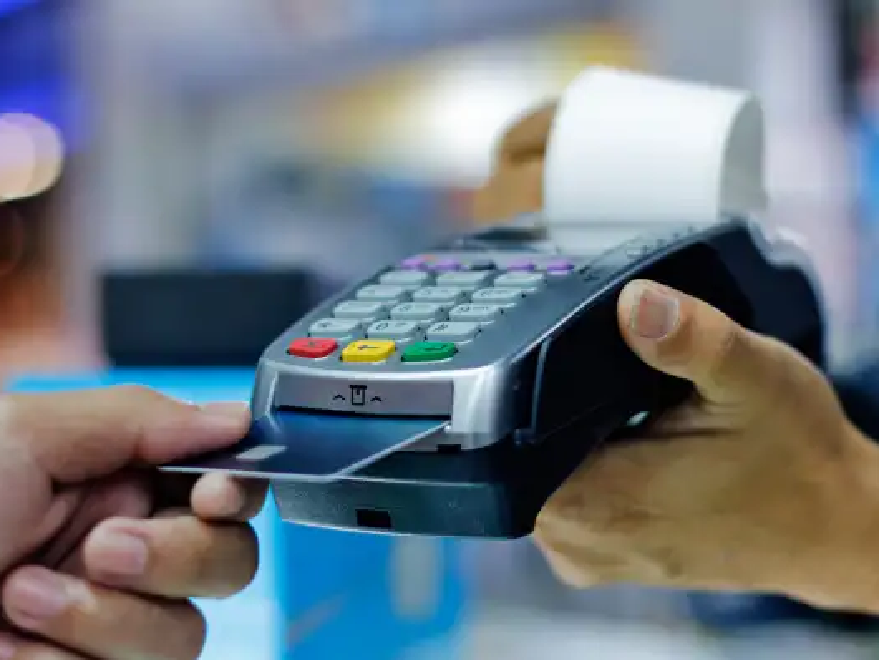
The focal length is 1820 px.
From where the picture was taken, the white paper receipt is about 62.1 centimetres away.
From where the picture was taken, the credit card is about 47.9 centimetres away.
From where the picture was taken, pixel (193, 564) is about 58.5 centimetres away.
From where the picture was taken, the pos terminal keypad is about 52.1 centimetres away.
